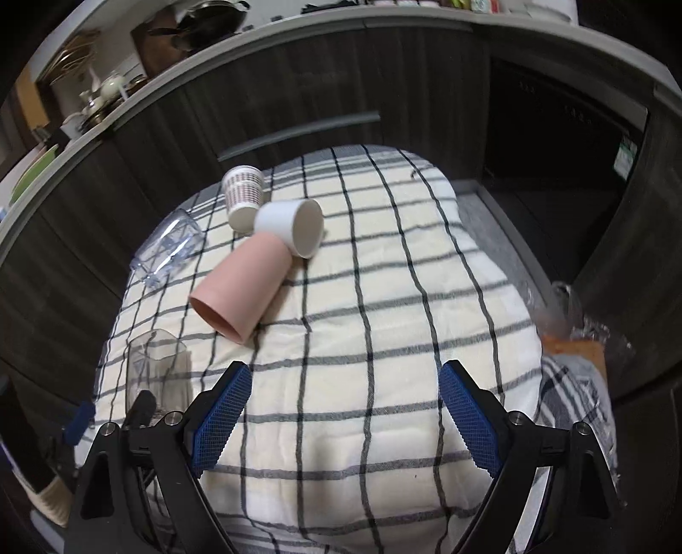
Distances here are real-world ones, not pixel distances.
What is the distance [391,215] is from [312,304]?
0.524 ft

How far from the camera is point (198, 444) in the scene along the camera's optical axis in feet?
0.21

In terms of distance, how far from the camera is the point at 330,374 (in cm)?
22.6

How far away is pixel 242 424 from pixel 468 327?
23.0 centimetres

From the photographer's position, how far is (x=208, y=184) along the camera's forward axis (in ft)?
2.85

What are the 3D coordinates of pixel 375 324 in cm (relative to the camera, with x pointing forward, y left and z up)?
(24.7, -2.9, -3.0)

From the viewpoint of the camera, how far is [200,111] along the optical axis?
2.036 ft

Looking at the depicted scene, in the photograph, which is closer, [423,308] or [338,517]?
[338,517]

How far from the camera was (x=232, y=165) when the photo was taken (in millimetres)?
825

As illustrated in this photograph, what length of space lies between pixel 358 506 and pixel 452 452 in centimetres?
8.5

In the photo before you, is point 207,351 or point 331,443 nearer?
point 331,443

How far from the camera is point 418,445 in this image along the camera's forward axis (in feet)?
0.58

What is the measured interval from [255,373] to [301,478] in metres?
0.11

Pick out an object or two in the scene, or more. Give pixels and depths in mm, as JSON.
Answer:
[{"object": "white cup", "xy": [292, 226], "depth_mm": 264}, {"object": "checked cloth", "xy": [384, 298], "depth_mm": 261}]

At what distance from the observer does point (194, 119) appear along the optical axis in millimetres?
636

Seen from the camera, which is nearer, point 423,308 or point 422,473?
point 422,473

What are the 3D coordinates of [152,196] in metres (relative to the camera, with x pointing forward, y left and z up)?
(0.833, 0.813, 0.408)

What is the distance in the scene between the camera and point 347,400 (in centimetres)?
21.0
